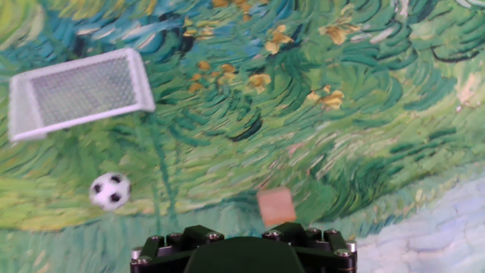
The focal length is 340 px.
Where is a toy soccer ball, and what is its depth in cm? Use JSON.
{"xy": [110, 190], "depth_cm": 31.6}
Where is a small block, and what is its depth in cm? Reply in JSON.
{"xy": [275, 201], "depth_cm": 33.0}
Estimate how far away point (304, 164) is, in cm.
35.8
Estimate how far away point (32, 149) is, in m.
0.343
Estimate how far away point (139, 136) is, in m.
0.349
